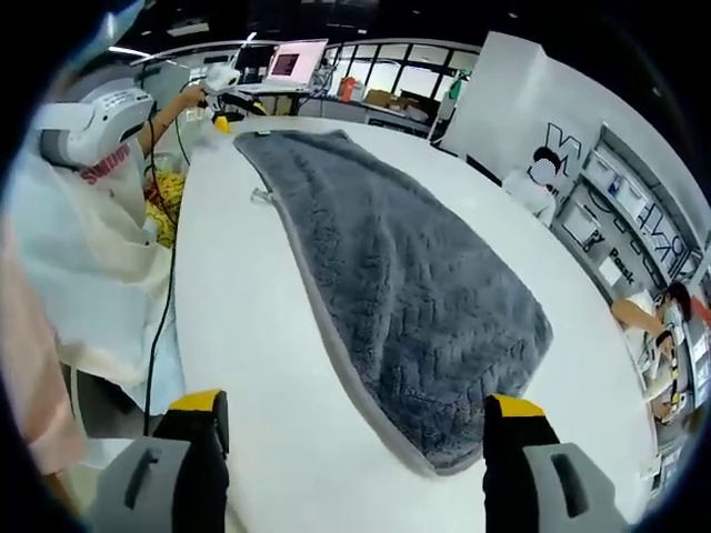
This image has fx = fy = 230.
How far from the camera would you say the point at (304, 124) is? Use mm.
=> 676 mm
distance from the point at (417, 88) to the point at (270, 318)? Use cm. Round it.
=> 474 cm
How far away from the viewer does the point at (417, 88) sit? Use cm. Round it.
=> 303 cm
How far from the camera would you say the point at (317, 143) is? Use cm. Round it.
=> 46 cm
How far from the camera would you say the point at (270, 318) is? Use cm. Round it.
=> 18 cm
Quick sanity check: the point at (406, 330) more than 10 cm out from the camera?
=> yes
